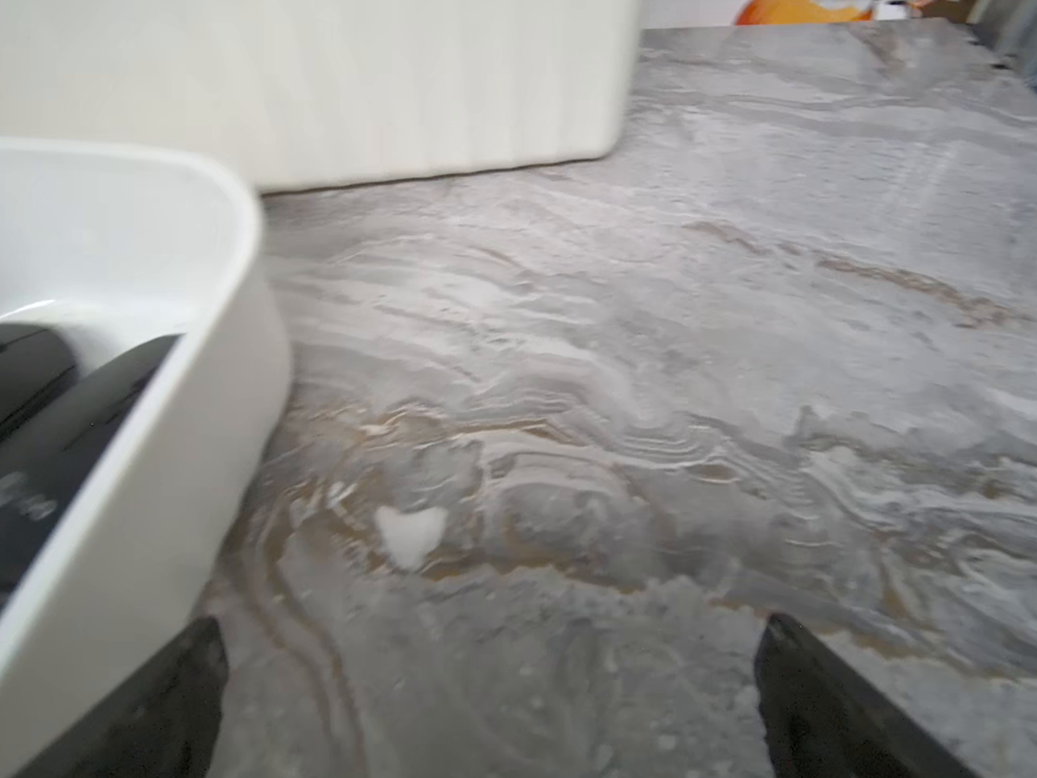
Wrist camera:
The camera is 155 millimetres above the table.
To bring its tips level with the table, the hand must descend 49 millimetres.
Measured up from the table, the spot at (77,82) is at 61 millimetres.
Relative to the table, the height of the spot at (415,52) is 60 millimetres.
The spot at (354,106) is 41 millimetres above the table.
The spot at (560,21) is 66 millimetres above the table.
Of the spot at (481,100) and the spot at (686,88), the spot at (481,100) is higher.
